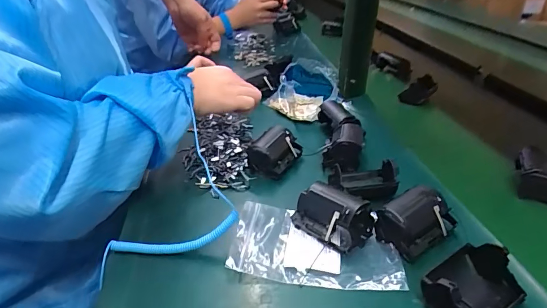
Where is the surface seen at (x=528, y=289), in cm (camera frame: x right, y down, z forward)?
(20.2, 10.7, 30.3)

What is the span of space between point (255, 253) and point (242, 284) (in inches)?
1.28

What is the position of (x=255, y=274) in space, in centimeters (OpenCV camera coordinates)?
(-1.6, 10.6, 33.6)

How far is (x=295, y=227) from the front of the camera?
1.279ft

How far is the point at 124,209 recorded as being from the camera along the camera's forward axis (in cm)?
42.9

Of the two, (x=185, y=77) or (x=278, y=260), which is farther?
(x=185, y=77)

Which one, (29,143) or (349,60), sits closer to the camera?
(29,143)

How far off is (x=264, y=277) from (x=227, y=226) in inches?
2.32

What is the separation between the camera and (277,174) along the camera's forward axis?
468mm

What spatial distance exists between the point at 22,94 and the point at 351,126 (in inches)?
14.42

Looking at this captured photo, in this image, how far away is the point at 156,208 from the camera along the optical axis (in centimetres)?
42.7

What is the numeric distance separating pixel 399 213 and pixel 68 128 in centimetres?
29.9

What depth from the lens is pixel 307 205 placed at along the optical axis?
379 millimetres

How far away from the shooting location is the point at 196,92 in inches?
19.32

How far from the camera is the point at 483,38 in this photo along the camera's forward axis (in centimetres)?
142.1

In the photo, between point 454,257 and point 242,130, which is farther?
point 242,130

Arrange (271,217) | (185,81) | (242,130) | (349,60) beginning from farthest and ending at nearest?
(349,60) → (242,130) → (185,81) → (271,217)

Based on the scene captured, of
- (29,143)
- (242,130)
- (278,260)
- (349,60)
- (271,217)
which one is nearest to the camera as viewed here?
(29,143)

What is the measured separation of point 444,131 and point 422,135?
35mm

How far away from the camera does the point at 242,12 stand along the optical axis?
1.094 m

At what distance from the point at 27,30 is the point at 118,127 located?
0.371 ft

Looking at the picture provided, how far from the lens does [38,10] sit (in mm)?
350

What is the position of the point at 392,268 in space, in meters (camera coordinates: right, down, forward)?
(0.105, 0.100, 0.337)
